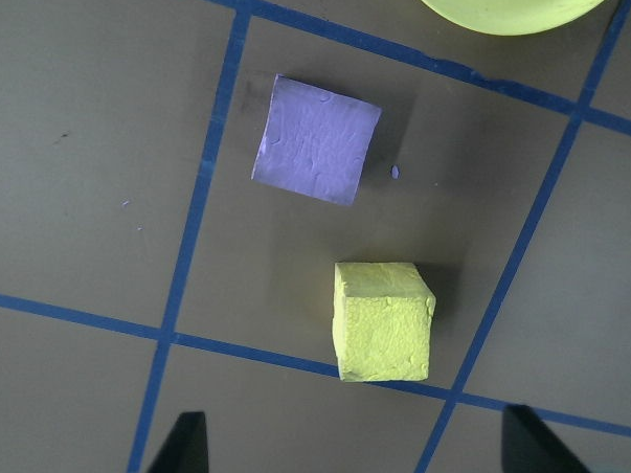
camera distance difference pixel <584, 219> vs pixel <154, 97>	1.9 inches
pixel <130, 333> observed depth	14.3 inches
viewer distance to pixel <292, 34>	12.0 inches
pixel <250, 102> camera distance	12.4 inches
sensor-to-pixel <69, 60> distance	11.8 inches
